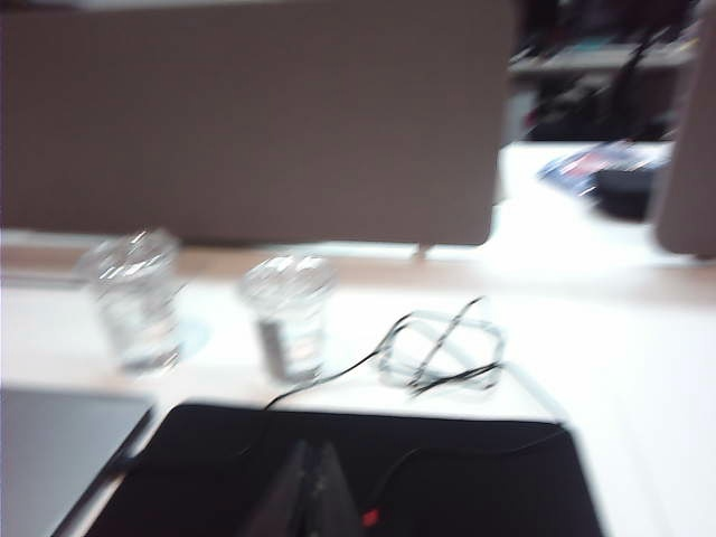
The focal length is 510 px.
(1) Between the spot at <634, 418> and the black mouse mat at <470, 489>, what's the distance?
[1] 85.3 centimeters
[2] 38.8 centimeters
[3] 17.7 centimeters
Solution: [3]
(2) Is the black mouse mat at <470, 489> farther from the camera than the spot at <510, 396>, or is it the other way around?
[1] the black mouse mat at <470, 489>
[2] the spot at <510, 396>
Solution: [2]
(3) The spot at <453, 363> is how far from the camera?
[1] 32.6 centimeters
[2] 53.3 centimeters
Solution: [2]
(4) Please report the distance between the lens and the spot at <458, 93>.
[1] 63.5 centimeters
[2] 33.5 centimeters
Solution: [1]
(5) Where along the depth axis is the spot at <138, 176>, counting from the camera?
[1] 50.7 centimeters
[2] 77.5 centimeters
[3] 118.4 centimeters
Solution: [2]
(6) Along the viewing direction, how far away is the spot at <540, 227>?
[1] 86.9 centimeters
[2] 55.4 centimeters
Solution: [1]
